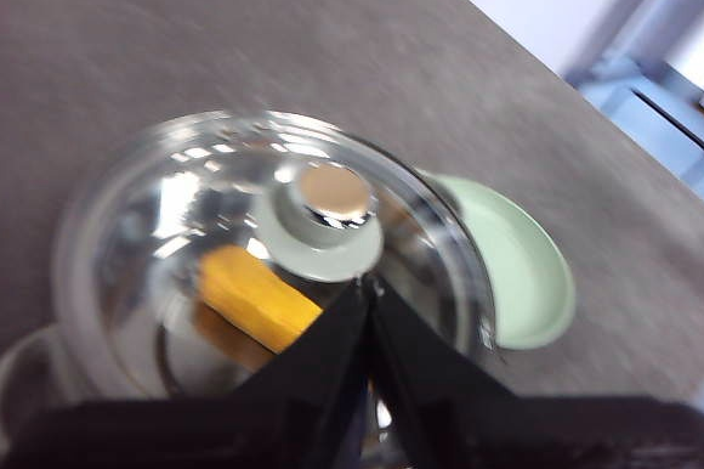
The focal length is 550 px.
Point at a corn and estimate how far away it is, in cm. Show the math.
Location: (256, 295)
Opposite edges: (232, 324), (272, 271)
Size in pixels = √((272 - 232)² + (324 - 271)²) = 66 px
Actual size ≈ 4.0 cm
Distance = focal length × actual size / size in pixels = 550 × 4.0 / 66 = 33.3 cm
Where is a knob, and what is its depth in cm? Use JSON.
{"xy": [325, 207], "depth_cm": 26.0}
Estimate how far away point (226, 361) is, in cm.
32.9
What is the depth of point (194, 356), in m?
0.324
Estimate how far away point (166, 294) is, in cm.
33.2
